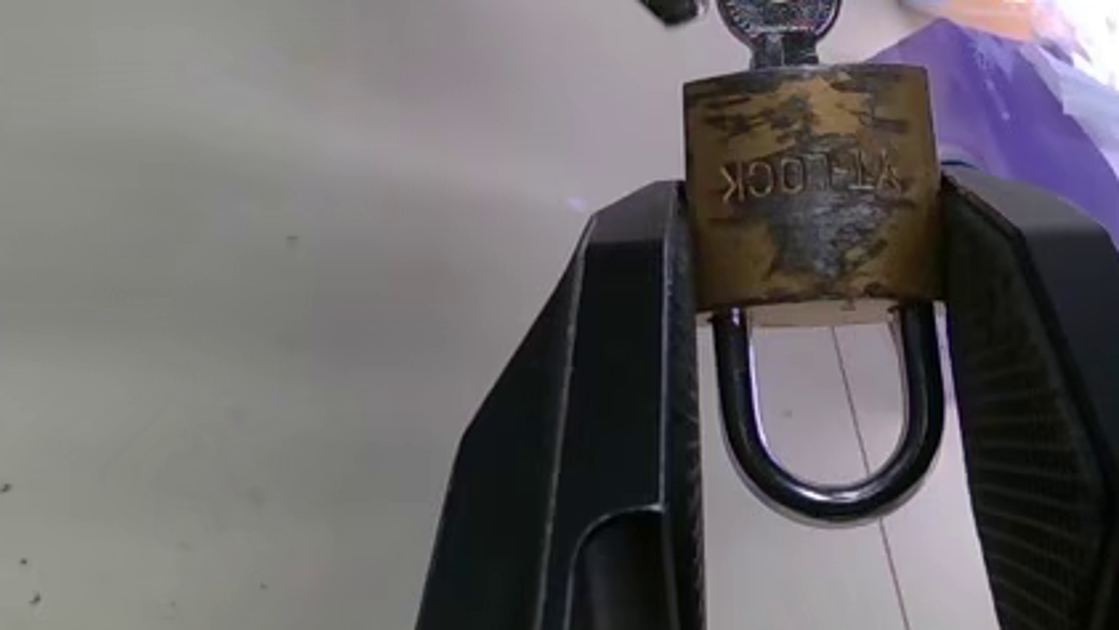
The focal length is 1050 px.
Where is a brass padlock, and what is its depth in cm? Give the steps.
Position in the image: (812, 160)
Edge pixels: (696, 235), (937, 228)
Span in the image = √((937 − 696)² + (235 − 228)²) = 241 px
Physical span ≈ 2.2 cm
Depth = focal length × physical span / span in the image = 1050 × 2.2 / 241 = 9.6 cm
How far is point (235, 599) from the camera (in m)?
0.16
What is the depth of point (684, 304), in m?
0.08
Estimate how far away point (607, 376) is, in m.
0.07
